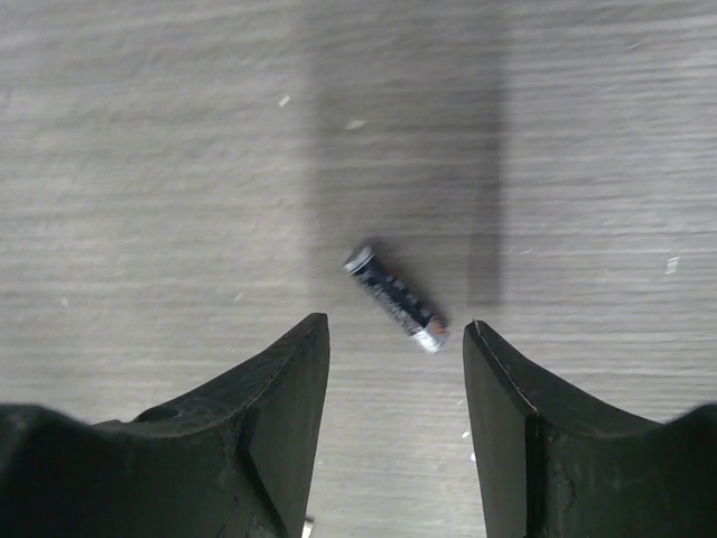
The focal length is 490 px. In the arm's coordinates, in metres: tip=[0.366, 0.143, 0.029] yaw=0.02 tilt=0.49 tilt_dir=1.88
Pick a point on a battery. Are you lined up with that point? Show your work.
Battery: pixel (387, 288)
Spot straight below the gripper: (400, 307)
Gap right in the picture ≈ -0.004 m
Gap up in the picture ≈ 0.006 m
Picture right, in the arm's axes = (cos(yaw), sin(yaw)) = (cos(0.02), sin(0.02)) = (1.000, 0.020)
Picture up, in the arm's axes = (-sin(yaw), cos(yaw)) = (-0.020, 1.000)
Move = gap right × picture right + gap up × picture up = -0.004 × (1.000, 0.020) + 0.006 × (-0.020, 1.000) = (-0.004, 0.006) m
Target = tip + move = (0.366, 0.143) + (-0.004, 0.006) = (0.362, 0.149) m
Length of the move = √((-0.004)² + 0.006²) = 0.007 m
Lined up (within 0.02 m)? 0.007 < 0.02, so yes
